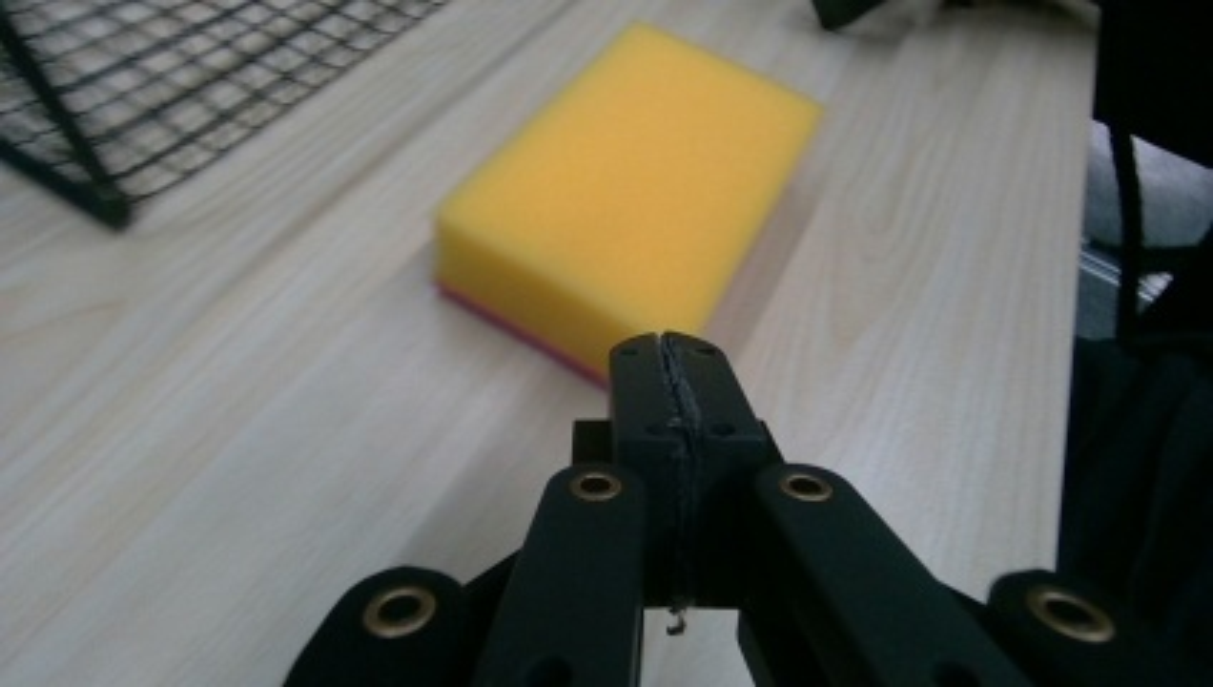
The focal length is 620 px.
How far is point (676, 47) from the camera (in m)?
0.20
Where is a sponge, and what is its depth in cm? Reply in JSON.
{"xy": [630, 184], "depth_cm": 16.5}
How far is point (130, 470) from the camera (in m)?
0.14
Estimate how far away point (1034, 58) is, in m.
0.29
